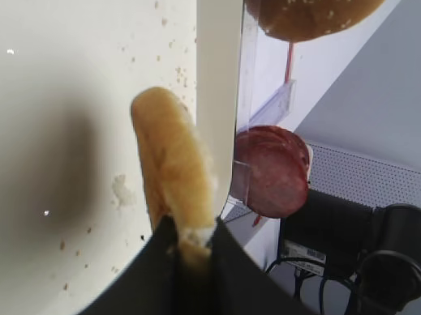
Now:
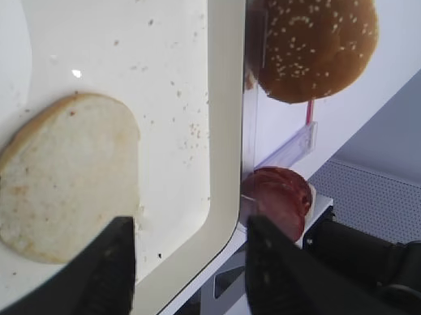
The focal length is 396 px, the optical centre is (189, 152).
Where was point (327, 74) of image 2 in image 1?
out of view
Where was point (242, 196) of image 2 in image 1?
[234, 160]
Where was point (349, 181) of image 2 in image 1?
hidden
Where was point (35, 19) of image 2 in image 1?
out of view
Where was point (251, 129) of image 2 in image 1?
[248, 75]
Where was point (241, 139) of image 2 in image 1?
[237, 88]
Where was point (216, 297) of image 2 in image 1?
hidden
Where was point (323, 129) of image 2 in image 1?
[298, 90]
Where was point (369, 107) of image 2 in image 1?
[334, 70]
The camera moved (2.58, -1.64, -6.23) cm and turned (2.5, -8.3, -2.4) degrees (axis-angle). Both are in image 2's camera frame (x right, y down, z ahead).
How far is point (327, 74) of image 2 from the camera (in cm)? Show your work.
Same point in image 1: out of view, so can't triangulate
Estimated depth: about 25.9 cm
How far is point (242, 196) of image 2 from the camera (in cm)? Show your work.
Same point in image 1: (234, 160)
Lens distortion: small
With the camera's turn undone = (234, 160) rotated by (-2.5, 8.3, 2.4) degrees = (293, 181)
Shift in x = 293 - 242 = 51 px
Pixels from centre = 293 - 189 = 104 px
Depth = (focal length * move right - pixels from centre * move ahead) / shift = (396 * 2.58 - 104 * (-6.23)) / 51 = (1021.68 - (-647.92)) / 51 = 1669.6 / 51 = 32.7 cm
